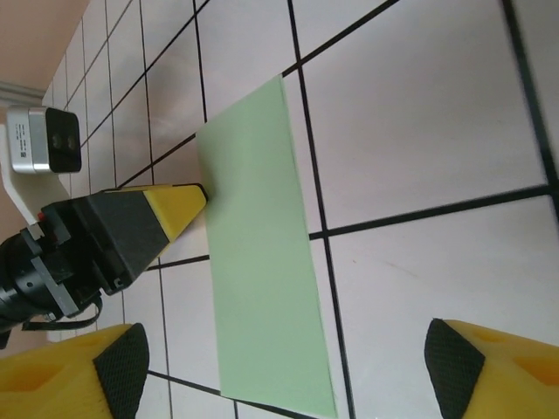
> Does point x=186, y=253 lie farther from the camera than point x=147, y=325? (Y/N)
N
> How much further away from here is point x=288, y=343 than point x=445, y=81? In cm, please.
Around 6.2 cm deeper.
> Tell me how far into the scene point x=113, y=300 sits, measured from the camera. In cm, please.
It's about 41.1 cm away.
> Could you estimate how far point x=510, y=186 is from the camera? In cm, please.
Approximately 12.5 cm.
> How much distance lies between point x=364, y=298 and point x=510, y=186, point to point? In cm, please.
Somewhere around 7.9 cm.
